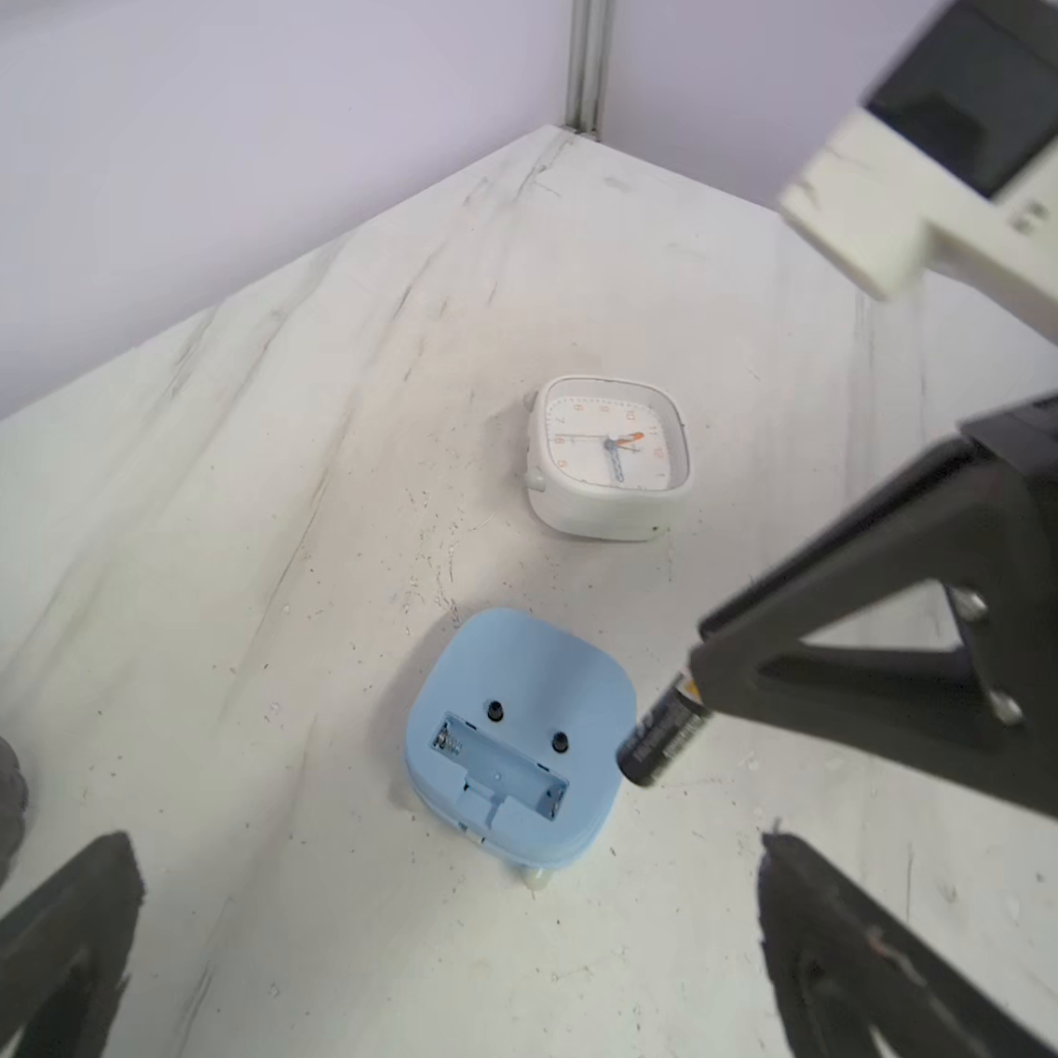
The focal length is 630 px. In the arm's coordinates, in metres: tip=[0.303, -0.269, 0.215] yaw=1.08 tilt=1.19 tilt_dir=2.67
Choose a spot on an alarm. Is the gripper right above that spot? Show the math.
Alarm: at (607, 475)
Going straight down, the gripper lands at: (481, 1011)
Offset right in the image ≈ 0.080 m
Offset up in the image ≈ 0.223 m
Image right, in the arm's axes = (cos(yaw), sin(yaw)) = (cos(1.08), sin(1.08)) = (0.471, 0.882)
Image up, in the arm's axes = (-sin(yaw), cos(yaw)) = (-0.882, 0.471)
Move = offset right * image right + offset up * image up = 0.080 * (0.471, 0.882) + 0.223 * (-0.882, 0.471) = (-0.159, 0.176) m
Goal = tip + move = (0.303, -0.269) + (-0.159, 0.176) = (0.144, -0.093) m
Distance to move = sqrt((-0.159)^2 + 0.176^2) = 0.237 m
Lined up (within 0.02 m)? 0.237 >= 0.02, so no
